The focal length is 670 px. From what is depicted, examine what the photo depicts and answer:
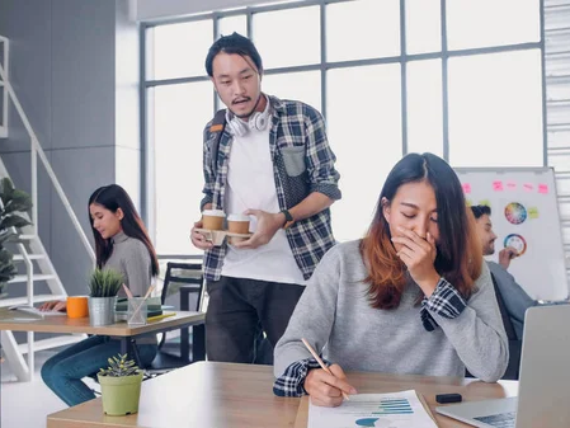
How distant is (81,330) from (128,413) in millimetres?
1315

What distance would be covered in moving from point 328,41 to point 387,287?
15.0 ft

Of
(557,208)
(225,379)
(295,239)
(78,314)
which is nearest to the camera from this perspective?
(225,379)

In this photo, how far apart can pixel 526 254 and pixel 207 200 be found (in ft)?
9.03

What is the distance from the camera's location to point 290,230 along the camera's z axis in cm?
234

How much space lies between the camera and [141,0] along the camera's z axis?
249 inches

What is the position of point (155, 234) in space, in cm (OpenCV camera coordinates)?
(-124, 20, 646)

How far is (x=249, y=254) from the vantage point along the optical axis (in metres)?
2.32

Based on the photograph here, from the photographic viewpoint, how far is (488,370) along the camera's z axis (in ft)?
4.86

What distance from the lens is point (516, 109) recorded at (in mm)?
5256

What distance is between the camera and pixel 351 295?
170 centimetres

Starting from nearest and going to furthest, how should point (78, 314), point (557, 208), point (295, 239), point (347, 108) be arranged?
point (295, 239) → point (78, 314) → point (557, 208) → point (347, 108)

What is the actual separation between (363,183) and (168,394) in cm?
448

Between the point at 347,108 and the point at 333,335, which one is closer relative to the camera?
the point at 333,335

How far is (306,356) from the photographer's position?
145 cm

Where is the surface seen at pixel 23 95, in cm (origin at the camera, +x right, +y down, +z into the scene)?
(-252, -114, 650)

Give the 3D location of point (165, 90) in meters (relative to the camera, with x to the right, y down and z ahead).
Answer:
(-1.14, -1.18, 6.44)

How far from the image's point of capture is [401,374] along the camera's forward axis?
1.59 metres

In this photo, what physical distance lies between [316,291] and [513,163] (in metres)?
4.01

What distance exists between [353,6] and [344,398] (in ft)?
16.6

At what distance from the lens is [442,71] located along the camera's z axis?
5509 millimetres

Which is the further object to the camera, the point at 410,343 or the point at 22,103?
the point at 22,103

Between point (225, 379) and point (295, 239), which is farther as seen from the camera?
point (295, 239)
